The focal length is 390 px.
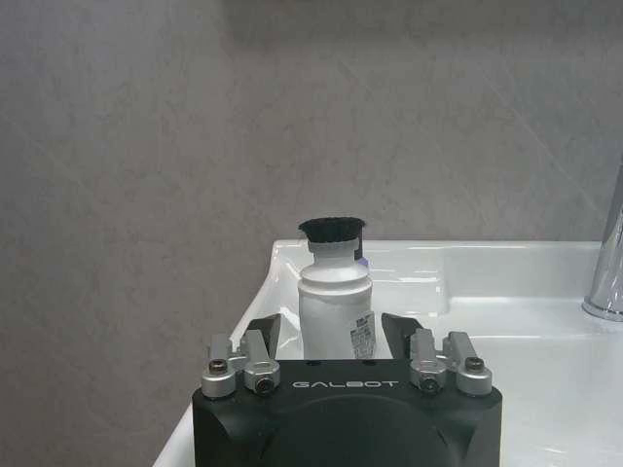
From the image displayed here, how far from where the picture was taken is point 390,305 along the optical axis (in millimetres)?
441

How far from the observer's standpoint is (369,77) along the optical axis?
1.499 ft

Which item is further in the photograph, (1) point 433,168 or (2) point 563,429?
(1) point 433,168

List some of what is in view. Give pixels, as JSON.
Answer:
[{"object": "white bottle", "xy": [333, 309]}]

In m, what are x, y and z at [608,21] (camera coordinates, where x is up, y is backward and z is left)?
(0.243, -0.426, -0.331)

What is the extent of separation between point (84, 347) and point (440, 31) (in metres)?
0.65

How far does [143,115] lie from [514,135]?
18.23 inches

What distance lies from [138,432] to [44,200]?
380 millimetres

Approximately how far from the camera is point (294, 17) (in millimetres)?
449

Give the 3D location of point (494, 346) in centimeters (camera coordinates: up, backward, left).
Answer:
(-11.1, -39.3, -18.7)

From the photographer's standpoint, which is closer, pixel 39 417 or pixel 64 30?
pixel 64 30

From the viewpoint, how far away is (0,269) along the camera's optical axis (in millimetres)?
555

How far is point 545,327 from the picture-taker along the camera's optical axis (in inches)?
16.07

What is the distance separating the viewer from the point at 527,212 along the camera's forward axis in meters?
0.48

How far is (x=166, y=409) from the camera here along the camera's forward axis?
0.59m

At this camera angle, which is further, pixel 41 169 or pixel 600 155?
pixel 41 169

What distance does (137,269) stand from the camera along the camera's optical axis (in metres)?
0.54

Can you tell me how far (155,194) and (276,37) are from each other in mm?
253
